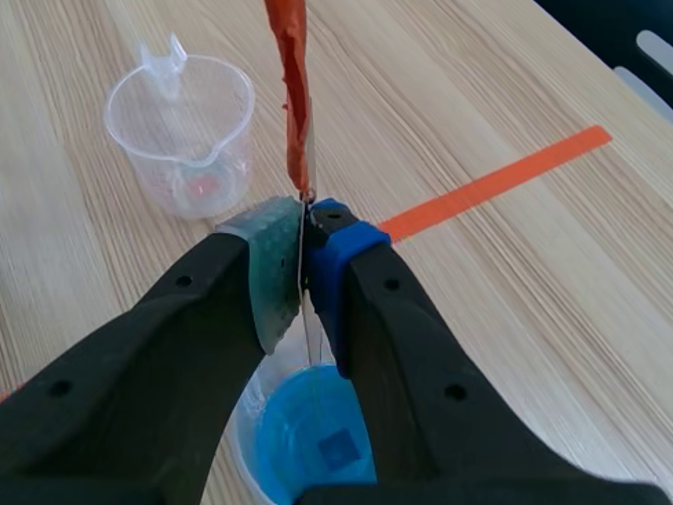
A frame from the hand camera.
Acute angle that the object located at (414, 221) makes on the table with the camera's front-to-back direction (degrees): 59
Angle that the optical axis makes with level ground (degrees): 63
